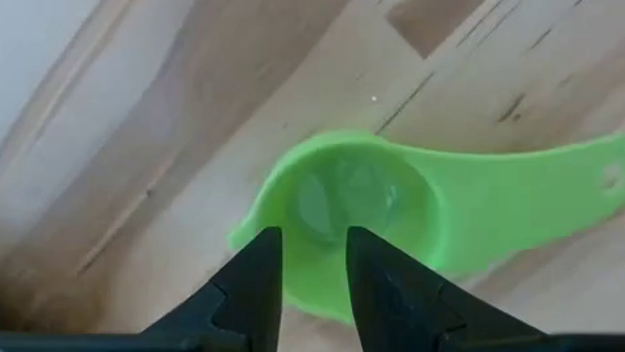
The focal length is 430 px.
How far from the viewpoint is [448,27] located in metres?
0.154

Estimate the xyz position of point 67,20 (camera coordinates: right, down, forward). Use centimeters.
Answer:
(-8.9, -5.7, 14.8)

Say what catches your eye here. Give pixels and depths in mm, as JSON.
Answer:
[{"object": "green cup", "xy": [434, 202], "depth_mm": 146}]

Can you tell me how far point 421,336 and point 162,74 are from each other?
0.131 m

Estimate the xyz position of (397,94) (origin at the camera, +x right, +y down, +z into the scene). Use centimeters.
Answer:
(3.1, -3.0, 16.1)

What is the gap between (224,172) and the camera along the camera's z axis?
0.557 feet

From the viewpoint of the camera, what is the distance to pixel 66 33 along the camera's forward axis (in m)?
0.150

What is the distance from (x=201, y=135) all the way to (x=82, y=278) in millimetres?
89

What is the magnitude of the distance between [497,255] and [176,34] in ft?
0.454

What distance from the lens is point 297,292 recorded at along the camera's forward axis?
0.158 meters

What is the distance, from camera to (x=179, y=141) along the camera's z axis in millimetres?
165

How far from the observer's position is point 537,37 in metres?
0.156

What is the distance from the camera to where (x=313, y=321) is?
19.6cm

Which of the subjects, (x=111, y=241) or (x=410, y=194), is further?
(x=111, y=241)

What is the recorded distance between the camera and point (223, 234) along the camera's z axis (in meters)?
0.179

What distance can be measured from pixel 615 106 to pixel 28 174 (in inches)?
9.09

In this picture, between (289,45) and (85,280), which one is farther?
(85,280)

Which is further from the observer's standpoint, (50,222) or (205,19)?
(50,222)
